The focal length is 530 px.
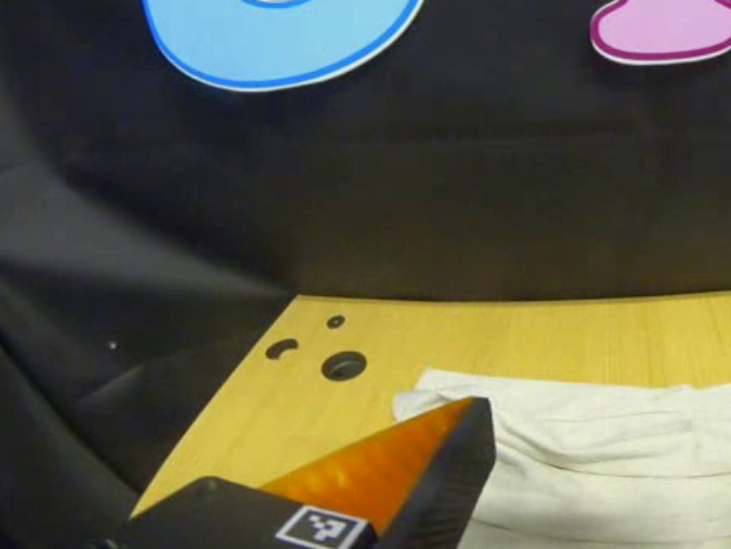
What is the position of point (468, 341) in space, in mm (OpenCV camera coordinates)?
(108, 82, 562)

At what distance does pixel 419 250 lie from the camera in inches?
21.88

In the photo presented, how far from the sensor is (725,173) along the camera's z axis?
14.24 inches

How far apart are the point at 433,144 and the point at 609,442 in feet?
1.055

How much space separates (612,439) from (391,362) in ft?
0.840

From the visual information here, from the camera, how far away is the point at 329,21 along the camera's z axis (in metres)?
0.379

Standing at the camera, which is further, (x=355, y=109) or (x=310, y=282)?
(x=310, y=282)

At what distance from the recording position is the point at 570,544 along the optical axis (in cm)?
32.1

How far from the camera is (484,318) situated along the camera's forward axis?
584mm

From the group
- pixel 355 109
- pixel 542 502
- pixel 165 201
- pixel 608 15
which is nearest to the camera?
pixel 608 15

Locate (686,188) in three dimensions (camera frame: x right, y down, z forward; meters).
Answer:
(0.279, -0.082, 0.388)

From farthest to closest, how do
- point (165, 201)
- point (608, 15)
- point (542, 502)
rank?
point (165, 201) → point (542, 502) → point (608, 15)

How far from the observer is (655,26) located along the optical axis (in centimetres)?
29.1

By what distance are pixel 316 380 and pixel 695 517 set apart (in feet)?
1.315

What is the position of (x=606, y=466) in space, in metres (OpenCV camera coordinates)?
(0.168, 0.181, 0.361)

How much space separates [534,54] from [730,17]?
15.6 cm

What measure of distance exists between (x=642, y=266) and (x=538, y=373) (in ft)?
0.549

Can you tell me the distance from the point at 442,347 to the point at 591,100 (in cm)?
33.6

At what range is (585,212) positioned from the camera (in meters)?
0.447

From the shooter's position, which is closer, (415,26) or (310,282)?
(415,26)

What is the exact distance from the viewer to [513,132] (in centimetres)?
40.5

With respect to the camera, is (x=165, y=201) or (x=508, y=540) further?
(x=165, y=201)

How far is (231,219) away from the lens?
60.5 centimetres
